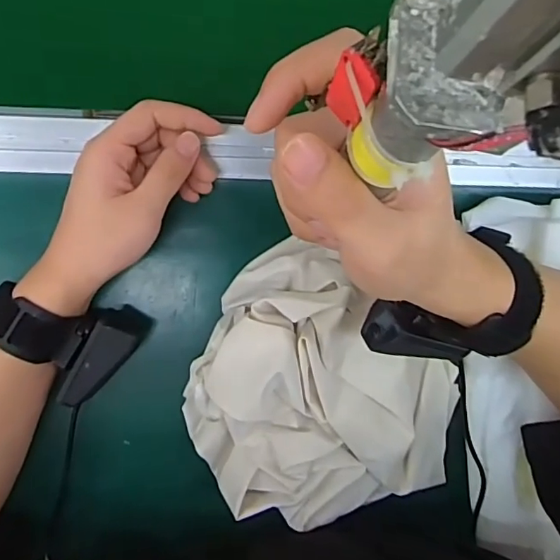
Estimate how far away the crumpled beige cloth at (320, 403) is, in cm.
39.4
